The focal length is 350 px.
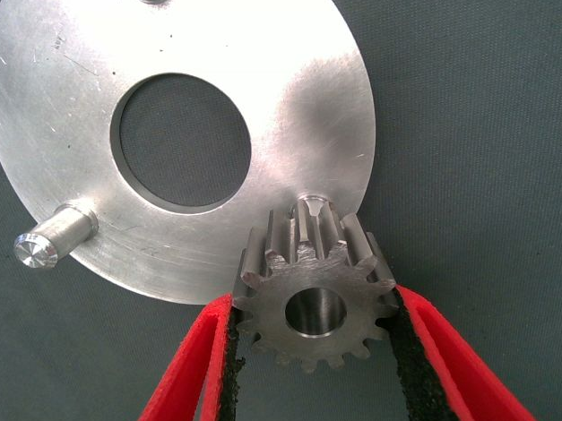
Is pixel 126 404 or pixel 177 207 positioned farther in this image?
pixel 126 404

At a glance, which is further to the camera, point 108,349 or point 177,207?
point 108,349

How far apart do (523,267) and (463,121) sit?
0.072 meters

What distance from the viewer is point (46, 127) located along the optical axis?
0.122m

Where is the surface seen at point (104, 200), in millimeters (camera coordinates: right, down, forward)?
(-68, -4, 133)

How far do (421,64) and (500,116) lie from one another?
3.6 centimetres

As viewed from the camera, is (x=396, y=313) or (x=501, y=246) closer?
(x=396, y=313)

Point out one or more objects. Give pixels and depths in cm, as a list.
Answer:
- disc (263, 114): 11.9 cm
- bare pin (47, 240): 11.3 cm
- planetary gear (316, 305): 9.1 cm

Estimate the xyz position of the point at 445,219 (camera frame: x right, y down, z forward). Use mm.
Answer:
(67, 4, 139)

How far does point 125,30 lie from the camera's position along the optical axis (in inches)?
4.33

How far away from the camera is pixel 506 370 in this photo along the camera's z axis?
168mm

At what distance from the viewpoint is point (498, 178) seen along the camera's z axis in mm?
132

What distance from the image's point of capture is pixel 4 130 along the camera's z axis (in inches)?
4.83

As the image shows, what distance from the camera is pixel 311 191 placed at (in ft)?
0.421

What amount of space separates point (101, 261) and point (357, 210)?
106mm

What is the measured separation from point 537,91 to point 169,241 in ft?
0.480

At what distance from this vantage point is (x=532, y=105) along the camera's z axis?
0.401ft

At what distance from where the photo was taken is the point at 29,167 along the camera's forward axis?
128 millimetres
